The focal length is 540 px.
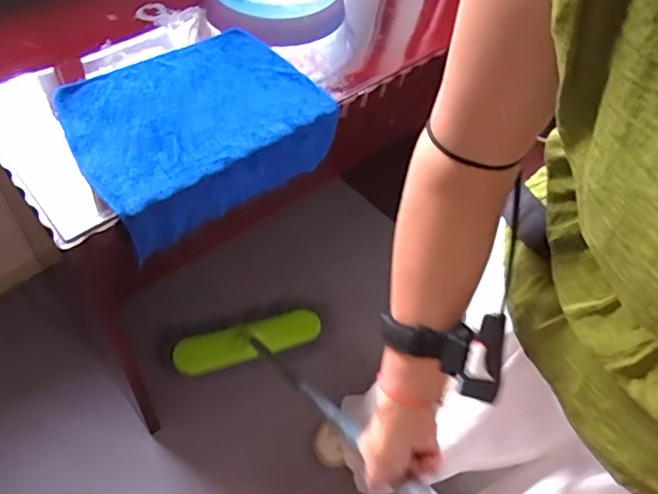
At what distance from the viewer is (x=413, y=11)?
1.804 metres

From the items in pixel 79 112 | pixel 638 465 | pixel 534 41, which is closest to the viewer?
pixel 534 41

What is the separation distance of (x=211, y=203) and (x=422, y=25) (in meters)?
1.359

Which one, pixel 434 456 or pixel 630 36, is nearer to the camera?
pixel 630 36

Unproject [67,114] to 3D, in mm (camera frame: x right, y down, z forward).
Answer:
(-369, -187, 713)

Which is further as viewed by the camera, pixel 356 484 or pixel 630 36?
pixel 356 484

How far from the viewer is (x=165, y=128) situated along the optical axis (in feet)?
2.353

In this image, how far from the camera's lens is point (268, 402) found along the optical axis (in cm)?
151.0

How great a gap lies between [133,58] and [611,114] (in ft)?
4.838

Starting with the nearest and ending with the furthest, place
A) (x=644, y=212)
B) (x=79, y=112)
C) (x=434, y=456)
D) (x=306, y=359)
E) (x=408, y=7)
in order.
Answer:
(x=644, y=212)
(x=434, y=456)
(x=79, y=112)
(x=306, y=359)
(x=408, y=7)

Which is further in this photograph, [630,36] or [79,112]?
[79,112]

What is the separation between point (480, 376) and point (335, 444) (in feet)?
2.667

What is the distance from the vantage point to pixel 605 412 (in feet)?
1.392

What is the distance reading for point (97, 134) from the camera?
2.301ft

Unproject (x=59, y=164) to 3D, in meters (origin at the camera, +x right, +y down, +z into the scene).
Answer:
(-0.670, -0.206, 1.252)

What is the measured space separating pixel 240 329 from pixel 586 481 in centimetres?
98.2

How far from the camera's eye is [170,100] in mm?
753

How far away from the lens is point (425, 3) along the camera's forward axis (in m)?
1.790

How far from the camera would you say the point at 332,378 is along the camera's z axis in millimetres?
1592

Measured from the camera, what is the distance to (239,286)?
146.8 cm

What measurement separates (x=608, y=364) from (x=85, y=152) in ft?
2.009

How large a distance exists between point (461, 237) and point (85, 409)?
1157 mm

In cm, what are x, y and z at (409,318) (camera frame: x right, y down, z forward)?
(6.2, 5.9, 45.6)
